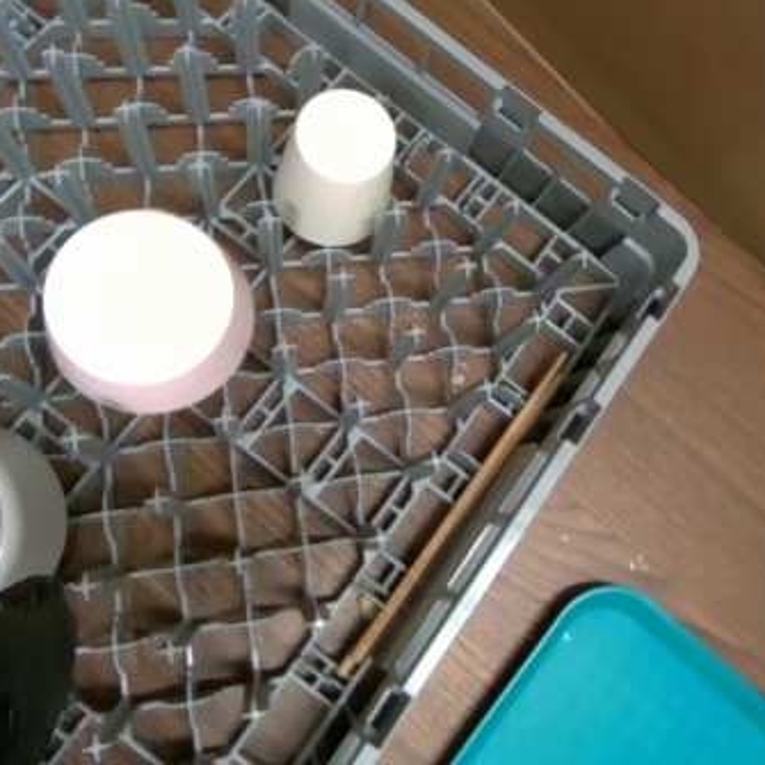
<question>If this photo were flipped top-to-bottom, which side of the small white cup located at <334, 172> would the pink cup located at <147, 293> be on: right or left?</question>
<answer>left</answer>
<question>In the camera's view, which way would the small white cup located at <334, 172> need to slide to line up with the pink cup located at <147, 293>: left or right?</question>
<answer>left</answer>
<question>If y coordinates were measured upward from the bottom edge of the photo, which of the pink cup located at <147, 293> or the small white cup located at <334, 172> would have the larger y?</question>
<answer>the small white cup</answer>
